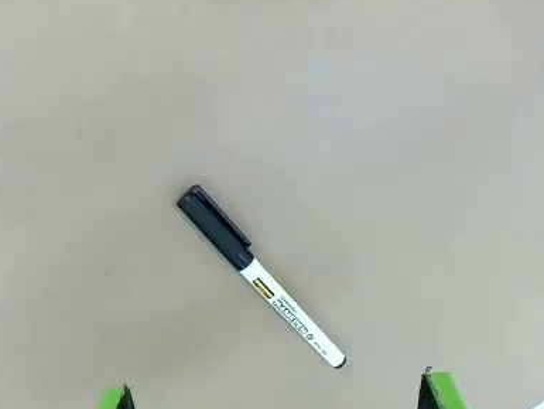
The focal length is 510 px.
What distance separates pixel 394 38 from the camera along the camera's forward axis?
0.273 metres

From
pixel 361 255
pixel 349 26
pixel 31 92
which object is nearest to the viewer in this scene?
pixel 31 92

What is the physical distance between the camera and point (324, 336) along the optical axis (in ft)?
0.961

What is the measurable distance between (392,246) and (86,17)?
0.213 m

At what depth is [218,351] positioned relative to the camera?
288mm

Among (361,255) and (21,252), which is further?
(361,255)

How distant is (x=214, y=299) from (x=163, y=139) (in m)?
0.093

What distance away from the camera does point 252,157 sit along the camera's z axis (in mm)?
272

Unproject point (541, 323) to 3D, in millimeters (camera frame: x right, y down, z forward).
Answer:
(194, 82, 325)

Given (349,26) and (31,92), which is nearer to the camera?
(31,92)

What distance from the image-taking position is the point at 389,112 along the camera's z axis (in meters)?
0.280

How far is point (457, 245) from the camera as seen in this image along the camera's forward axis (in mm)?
301

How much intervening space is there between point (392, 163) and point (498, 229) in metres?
0.087

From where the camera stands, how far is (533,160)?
30.1 centimetres

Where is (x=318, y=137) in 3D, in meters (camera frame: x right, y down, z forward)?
(0.025, -0.036, 0.276)

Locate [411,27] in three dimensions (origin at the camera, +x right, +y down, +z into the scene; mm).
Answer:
(80, -101, 273)

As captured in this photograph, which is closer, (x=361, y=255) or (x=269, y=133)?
(x=269, y=133)

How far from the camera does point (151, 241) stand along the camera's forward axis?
27.1 cm

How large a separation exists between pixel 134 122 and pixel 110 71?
30mm

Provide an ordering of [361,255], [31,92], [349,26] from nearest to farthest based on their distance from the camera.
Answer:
1. [31,92]
2. [349,26]
3. [361,255]

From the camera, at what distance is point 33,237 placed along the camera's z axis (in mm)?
259

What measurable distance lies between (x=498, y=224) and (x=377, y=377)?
0.124 m

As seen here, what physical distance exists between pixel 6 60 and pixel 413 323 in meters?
0.283
